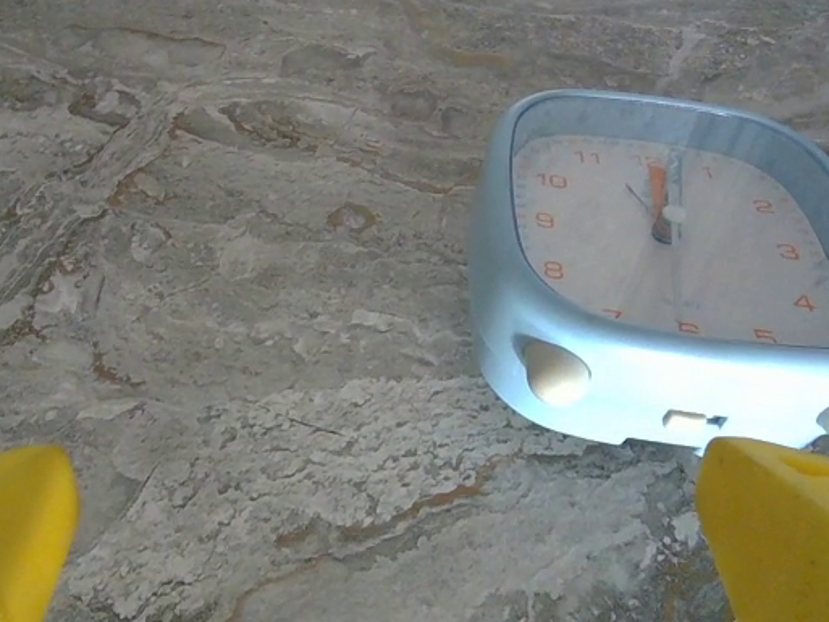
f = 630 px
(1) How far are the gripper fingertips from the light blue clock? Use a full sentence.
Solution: The distance separating the light blue clock from the fingertips is 8.7 cm.
